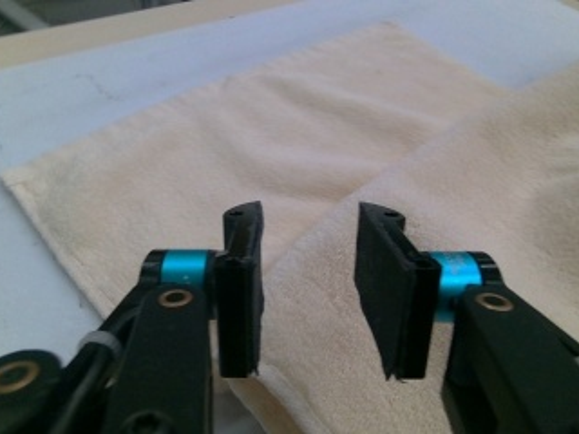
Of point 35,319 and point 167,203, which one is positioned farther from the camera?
point 167,203

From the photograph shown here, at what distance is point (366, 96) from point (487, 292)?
9.88 inches

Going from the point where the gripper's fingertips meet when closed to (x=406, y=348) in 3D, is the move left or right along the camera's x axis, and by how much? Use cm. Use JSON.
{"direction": "right", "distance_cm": 1.8}

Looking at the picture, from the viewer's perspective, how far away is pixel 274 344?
0.152 m

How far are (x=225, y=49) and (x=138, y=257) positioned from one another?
0.203m

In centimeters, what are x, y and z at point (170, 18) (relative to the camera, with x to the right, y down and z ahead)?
(-10.4, -17.3, 33.7)

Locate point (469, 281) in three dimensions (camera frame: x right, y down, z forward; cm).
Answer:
(3.5, 1.3, 7.9)

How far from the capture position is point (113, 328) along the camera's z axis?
0.067m

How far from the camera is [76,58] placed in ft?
0.918

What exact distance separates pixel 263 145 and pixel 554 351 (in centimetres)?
20.9

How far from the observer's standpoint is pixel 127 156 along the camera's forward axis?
22.8cm

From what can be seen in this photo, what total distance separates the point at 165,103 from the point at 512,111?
0.713 ft

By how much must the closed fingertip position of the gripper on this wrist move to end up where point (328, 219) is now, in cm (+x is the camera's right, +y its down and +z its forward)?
(1.5, -0.6, 8.1)

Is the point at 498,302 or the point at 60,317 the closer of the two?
the point at 498,302

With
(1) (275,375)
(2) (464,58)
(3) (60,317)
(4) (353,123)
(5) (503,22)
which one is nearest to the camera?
(1) (275,375)

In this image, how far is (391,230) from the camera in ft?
0.290

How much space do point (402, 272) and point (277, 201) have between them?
0.152 metres

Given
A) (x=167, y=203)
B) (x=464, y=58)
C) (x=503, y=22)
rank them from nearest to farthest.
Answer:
(x=167, y=203), (x=464, y=58), (x=503, y=22)

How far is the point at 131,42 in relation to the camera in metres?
0.303

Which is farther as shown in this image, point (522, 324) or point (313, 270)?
point (313, 270)

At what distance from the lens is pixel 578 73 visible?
24.2 cm

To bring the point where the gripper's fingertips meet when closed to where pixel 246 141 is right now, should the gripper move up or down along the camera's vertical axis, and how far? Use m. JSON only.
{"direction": "up", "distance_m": 0.055}

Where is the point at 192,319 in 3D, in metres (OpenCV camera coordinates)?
(-0.016, 0.017, 0.064)

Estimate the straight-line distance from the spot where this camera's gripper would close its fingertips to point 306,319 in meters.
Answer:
0.059

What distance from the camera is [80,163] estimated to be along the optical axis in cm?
21.9

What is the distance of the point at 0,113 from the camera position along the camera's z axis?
0.770 ft

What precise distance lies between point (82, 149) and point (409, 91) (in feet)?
0.798
